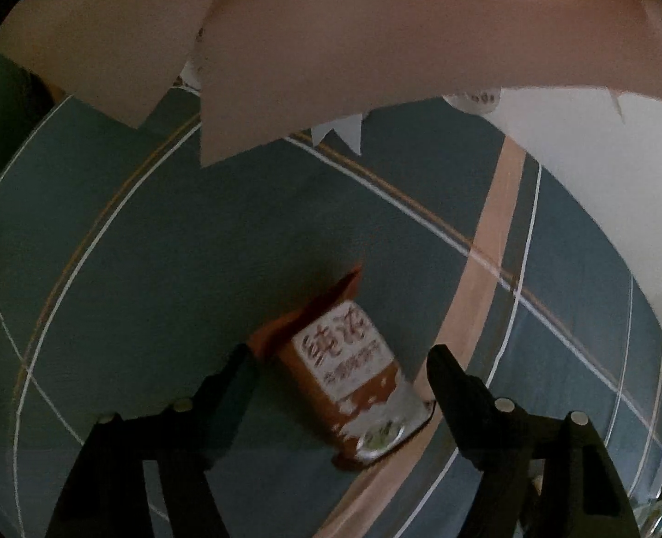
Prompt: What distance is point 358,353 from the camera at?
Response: Roughly 8.7 cm

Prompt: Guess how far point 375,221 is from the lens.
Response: Roughly 13.2 cm

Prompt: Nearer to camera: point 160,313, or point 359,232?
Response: Point 160,313

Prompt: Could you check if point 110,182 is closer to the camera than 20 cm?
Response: Yes

